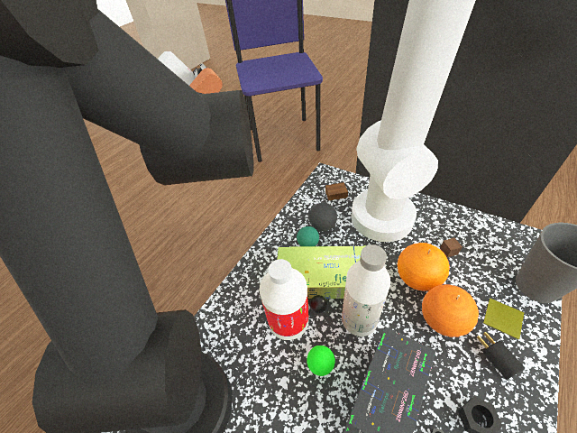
Measured in 3D, the distance from the surface at (279, 116) to the tile at pixel (504, 318) is 2.07 m.
The estimated depth of the surface at (310, 291) from the camera is 0.51 m.
Measured from the camera, the closer of the cube at pixel (451, 247) and the cup at pixel (547, 269) is the cup.
The z-distance from the camera to the tile at pixel (504, 318) is 0.48 m.
Relative to the camera, the surface at (415, 332) sits at a depth of 0.48 m.
